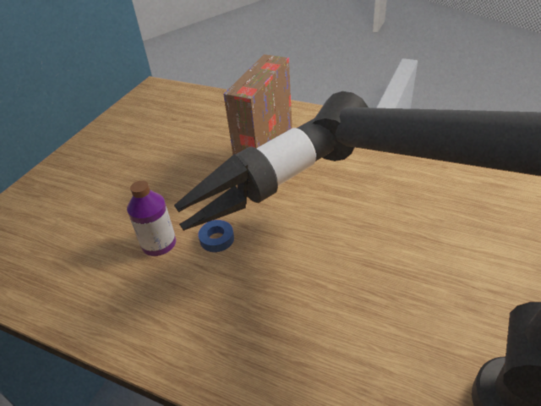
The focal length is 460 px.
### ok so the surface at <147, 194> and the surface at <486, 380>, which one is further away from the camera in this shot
the surface at <147, 194>

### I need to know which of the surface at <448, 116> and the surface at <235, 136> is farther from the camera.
the surface at <235, 136>

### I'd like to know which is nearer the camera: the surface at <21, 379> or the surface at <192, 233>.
the surface at <192, 233>

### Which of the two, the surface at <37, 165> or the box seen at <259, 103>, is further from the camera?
the surface at <37, 165>

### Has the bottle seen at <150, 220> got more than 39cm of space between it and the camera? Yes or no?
yes

